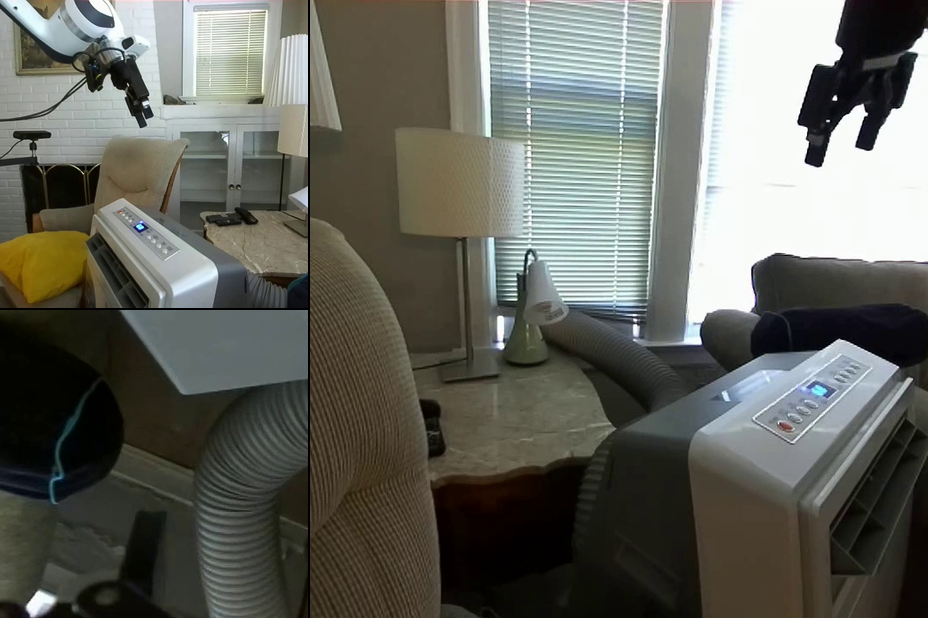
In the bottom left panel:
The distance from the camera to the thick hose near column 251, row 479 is 848 millimetres.
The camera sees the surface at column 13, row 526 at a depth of 976 millimetres.
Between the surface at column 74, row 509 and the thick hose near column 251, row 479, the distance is 810 millimetres.
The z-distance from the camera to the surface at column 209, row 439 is 879 millimetres.
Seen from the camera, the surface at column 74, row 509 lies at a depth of 1584 millimetres.
